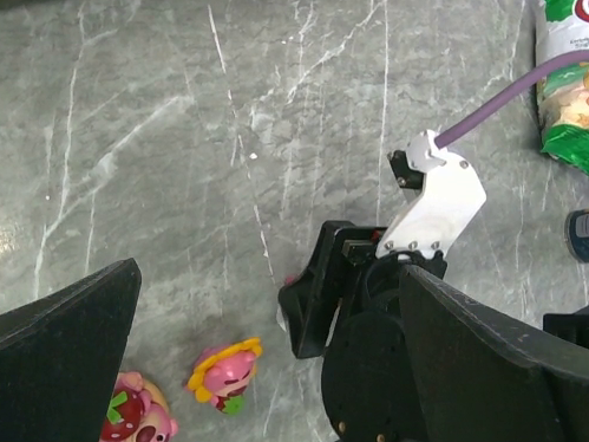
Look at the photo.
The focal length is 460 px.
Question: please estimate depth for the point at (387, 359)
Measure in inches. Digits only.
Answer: 7.3

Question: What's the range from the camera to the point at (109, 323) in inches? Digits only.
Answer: 4.9

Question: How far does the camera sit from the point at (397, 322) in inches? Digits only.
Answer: 7.4

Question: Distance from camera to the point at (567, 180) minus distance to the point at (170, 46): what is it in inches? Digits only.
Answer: 10.5

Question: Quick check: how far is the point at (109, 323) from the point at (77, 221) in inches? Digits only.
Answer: 8.8

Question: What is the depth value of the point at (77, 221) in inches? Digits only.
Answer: 12.6

